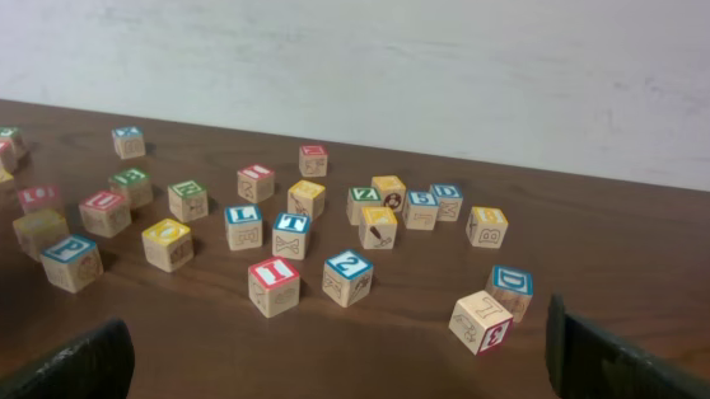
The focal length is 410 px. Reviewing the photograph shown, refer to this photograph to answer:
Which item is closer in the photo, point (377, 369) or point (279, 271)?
point (377, 369)

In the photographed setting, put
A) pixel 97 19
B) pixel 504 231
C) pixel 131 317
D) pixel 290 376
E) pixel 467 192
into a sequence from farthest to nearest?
pixel 97 19, pixel 467 192, pixel 504 231, pixel 131 317, pixel 290 376

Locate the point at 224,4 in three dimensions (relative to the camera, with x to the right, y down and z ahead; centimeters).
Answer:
(-17.5, -26.1, 54.7)

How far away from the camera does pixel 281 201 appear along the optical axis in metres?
0.46

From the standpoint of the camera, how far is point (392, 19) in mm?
539

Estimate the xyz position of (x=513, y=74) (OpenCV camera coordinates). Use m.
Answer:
(0.210, -0.166, 0.560)

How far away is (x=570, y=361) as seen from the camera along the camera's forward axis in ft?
0.30

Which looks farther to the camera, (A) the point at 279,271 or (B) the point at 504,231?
(B) the point at 504,231

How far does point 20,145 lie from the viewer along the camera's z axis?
1.578 feet

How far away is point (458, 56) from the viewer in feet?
1.82

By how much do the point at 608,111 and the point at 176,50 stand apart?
607 millimetres

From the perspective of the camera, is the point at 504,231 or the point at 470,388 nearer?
the point at 470,388

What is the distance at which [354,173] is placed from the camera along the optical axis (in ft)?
1.79

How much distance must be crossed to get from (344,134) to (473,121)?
0.19 m

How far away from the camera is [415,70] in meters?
0.57

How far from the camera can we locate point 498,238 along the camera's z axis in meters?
0.42

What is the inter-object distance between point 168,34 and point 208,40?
0.189 feet

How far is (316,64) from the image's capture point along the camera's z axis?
1.885 feet

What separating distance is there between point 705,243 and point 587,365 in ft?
1.77

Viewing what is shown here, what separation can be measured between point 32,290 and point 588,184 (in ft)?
2.15

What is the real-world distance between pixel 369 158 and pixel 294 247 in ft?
0.83

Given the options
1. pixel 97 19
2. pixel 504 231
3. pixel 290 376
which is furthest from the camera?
pixel 97 19

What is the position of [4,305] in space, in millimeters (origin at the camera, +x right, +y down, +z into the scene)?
(-265, 80, 296)
